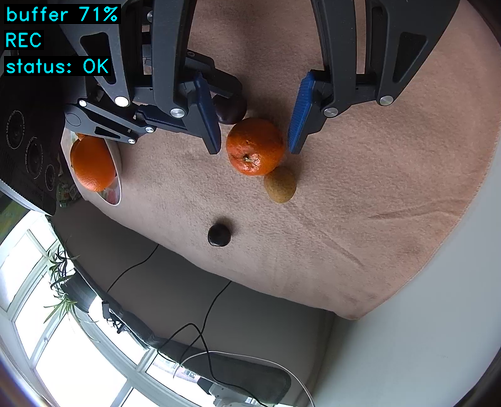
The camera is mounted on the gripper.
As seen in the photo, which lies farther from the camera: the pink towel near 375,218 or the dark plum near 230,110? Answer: The pink towel, I'd say.
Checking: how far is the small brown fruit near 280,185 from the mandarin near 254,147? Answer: Around 0.036 m.
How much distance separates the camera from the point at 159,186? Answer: About 0.229 m.
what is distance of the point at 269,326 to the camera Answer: It's roughly 0.348 m from the lens.
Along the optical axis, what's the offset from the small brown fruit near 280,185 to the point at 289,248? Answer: The point at 289,248 is 0.063 m farther back.
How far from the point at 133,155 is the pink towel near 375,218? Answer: That's roughly 0.284 m.
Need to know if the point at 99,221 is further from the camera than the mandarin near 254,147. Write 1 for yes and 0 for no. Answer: 1
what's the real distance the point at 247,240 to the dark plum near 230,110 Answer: It comes to 0.147 m.
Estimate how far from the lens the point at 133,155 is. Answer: The depth is 0.217 m.
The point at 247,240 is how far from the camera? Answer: Its depth is about 0.219 m.
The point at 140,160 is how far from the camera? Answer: Depth: 0.217 m.
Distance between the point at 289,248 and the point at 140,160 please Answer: ~0.214 m
